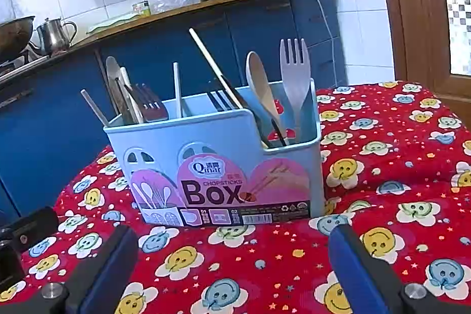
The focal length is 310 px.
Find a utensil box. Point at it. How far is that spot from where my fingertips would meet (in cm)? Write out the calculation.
Where the fingertips would meet: pixel (234, 232), depth ≈ 12.9 cm
Utensil box: pixel (198, 169), depth ≈ 25.5 cm
Forward = object depth - fingertip depth = 25.5 - 12.9 = 12.6 cm
Right of the fingertips ≈ -2.8 cm
Down from the fingertips ≈ -1.8 cm
Total distance = sqrt(forward^2 + right^2 + down^2) = sqrt(12.6^2 + (-2.8)^2 + (-1.8)^2) = 13.0 cm
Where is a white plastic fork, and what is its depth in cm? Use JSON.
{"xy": [299, 75], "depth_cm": 25.9}
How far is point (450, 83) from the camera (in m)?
1.186
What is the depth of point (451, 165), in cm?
26.2
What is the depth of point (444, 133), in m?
0.312
